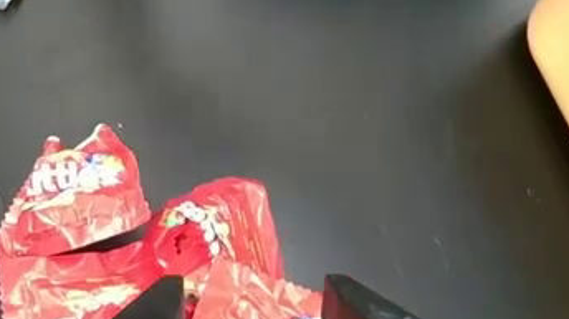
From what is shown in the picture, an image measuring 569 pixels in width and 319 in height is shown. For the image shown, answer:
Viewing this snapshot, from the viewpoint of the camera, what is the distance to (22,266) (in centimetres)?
21.6

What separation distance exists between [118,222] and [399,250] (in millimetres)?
145

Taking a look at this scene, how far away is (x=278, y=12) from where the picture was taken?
0.34m

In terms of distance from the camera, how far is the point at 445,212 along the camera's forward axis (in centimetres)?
30.1

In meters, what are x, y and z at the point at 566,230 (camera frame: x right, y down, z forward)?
(0.151, 0.040, 0.314)

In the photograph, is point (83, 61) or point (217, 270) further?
point (83, 61)

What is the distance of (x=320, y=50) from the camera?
33.1 cm

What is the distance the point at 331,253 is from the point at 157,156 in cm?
10.1

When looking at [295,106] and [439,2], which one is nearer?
[295,106]

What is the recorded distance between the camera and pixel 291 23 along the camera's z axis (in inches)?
13.19

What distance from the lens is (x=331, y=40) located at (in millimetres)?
337

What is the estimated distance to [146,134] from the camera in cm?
27.8

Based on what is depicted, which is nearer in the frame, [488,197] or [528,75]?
[488,197]

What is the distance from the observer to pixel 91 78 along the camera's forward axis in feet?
0.94

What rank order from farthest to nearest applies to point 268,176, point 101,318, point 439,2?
point 439,2
point 268,176
point 101,318

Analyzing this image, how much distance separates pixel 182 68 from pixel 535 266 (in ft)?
0.71

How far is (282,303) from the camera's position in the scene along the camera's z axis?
8.47 inches

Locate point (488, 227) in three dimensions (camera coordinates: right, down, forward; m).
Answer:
(0.107, 0.037, 0.303)

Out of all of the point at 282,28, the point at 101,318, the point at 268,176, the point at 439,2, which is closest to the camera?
the point at 101,318

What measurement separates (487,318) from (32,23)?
288 mm

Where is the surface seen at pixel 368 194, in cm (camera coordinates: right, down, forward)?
(4.3, 1.9, 29.4)

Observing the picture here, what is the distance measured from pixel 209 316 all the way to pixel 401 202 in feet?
0.43

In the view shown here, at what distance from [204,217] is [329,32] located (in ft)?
0.52
